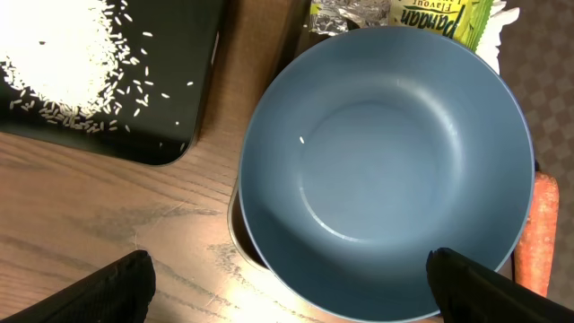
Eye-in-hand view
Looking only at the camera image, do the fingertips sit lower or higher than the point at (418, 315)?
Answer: higher
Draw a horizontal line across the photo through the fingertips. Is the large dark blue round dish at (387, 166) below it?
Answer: no
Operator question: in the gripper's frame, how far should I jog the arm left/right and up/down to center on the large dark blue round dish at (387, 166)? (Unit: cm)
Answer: 8.2 centimetres to the right, 3.7 centimetres down
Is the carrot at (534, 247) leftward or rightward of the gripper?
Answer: right
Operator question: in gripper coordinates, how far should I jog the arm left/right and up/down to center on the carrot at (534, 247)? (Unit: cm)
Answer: 19.7 centimetres to the right, 9.0 centimetres down
